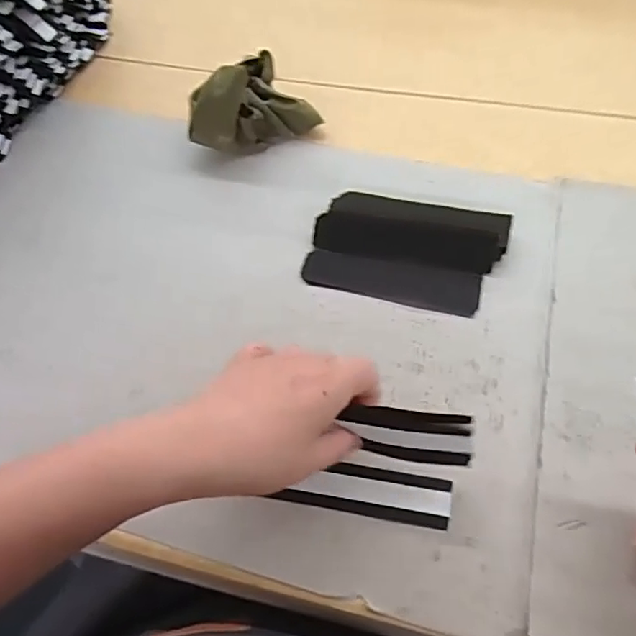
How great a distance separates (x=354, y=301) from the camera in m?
0.457

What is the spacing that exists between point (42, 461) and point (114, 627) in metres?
0.231

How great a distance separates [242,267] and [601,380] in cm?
28.4

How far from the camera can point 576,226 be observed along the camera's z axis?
0.471 m

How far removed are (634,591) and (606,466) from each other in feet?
0.243

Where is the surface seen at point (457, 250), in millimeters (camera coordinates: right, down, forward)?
(111, -54, 461)

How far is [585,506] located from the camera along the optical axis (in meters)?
0.364

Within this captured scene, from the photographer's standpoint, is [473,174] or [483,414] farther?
[473,174]

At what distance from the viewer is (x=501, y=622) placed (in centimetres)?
33.9

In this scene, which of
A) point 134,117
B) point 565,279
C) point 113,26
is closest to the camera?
point 565,279

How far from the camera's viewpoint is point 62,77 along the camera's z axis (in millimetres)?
593

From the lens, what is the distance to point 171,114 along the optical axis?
573 mm

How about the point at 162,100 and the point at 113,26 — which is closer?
the point at 162,100

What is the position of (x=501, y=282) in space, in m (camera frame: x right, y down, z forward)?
(0.144, -0.028, 0.453)

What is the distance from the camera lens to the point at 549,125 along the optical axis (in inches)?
20.60

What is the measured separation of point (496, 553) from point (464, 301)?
0.599 feet

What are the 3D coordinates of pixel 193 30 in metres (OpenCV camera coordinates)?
(-0.137, -0.316, 0.634)

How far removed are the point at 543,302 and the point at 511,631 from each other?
0.229 meters

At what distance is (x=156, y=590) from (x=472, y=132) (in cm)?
46.9

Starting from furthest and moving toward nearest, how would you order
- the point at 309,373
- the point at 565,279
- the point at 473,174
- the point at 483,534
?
1. the point at 473,174
2. the point at 565,279
3. the point at 483,534
4. the point at 309,373

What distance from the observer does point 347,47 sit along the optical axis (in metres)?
0.609

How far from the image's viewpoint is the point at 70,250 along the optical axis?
504mm

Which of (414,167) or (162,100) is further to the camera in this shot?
(162,100)
